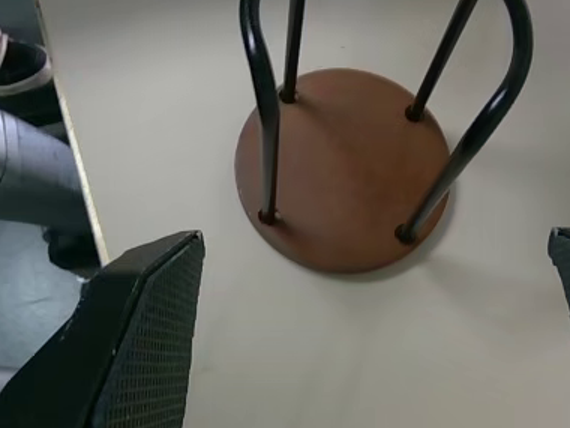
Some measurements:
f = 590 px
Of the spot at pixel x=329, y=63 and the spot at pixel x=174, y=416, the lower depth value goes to the spot at pixel x=174, y=416.
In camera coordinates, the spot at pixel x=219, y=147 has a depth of twelve inches.
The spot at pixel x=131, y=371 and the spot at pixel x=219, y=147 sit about ten inches from each other.
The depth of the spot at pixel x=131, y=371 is three inches.
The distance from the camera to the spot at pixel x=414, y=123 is twelve inches.
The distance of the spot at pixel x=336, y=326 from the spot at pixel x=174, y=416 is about eight inches.
